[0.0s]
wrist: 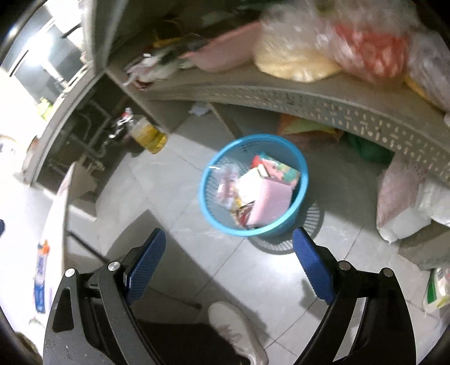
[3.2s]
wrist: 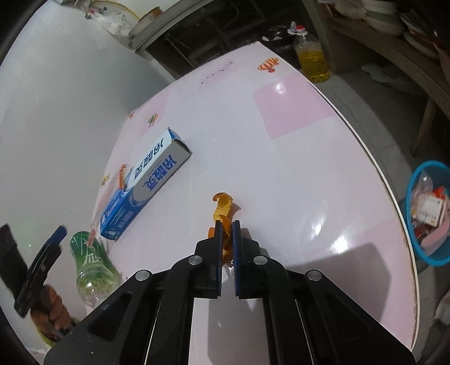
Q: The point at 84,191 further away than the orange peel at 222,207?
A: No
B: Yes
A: B
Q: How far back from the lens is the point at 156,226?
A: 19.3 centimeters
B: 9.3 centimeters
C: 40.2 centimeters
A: A
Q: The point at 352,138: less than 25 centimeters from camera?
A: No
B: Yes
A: B
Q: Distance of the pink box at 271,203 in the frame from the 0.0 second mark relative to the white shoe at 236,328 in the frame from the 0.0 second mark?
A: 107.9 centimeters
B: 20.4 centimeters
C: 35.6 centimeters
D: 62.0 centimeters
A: C
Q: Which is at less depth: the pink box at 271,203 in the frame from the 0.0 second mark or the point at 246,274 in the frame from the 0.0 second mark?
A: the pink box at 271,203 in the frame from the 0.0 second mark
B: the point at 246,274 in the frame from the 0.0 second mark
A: A
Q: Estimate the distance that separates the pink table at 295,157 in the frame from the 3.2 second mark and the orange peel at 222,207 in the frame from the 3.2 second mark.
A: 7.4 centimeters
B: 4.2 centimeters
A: A
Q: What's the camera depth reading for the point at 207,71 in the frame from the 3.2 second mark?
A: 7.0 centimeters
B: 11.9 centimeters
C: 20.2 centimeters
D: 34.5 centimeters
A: D
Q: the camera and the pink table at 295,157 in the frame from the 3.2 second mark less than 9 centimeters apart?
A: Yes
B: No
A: B
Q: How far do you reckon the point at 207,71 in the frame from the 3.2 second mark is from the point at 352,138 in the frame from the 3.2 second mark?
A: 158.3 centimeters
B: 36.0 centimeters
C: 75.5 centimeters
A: B
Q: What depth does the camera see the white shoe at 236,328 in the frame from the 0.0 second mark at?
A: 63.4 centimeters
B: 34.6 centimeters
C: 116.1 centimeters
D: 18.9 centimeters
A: B
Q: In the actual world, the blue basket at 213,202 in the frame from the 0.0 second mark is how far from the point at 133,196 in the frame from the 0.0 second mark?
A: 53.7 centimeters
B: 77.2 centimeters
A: B
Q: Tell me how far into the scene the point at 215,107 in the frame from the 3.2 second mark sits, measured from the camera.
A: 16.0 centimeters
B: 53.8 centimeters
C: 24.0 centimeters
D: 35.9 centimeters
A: C
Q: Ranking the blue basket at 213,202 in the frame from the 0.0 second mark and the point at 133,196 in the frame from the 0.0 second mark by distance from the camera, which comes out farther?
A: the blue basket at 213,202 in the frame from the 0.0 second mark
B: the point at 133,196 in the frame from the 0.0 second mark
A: B
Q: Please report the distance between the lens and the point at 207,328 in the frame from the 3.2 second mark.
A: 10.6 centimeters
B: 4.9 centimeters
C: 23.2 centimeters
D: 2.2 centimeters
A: A
